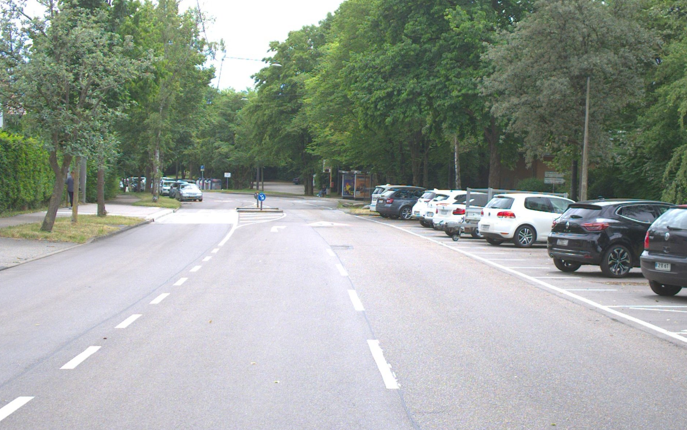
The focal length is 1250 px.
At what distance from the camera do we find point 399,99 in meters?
54.3

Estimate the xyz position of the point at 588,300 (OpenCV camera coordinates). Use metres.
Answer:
(3.49, 1.21, 17.72)

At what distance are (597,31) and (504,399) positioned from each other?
32.8m

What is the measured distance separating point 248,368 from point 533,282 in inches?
419

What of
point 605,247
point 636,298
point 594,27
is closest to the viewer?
point 636,298

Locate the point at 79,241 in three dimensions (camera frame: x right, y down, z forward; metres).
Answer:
(-6.57, 0.65, 31.05)

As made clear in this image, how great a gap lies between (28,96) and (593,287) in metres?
17.7

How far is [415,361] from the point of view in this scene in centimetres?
1125

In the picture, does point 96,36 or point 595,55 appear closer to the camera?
point 96,36

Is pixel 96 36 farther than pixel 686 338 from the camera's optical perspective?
Yes

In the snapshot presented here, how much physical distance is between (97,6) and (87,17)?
815mm

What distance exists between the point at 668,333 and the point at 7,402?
7775 mm

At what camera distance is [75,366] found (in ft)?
35.2

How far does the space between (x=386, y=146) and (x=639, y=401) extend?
67799 mm

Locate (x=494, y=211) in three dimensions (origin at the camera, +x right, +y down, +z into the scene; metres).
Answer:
(4.21, -0.09, 34.62)

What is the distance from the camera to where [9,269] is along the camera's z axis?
71.1ft

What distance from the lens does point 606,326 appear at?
14390 mm

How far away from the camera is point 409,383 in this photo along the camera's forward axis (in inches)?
389

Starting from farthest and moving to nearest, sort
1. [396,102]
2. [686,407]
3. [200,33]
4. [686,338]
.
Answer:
[200,33] → [396,102] → [686,338] → [686,407]

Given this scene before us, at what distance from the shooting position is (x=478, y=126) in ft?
207

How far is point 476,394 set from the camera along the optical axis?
945cm

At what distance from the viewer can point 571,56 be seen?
42.6 metres

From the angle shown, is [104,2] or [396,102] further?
[396,102]
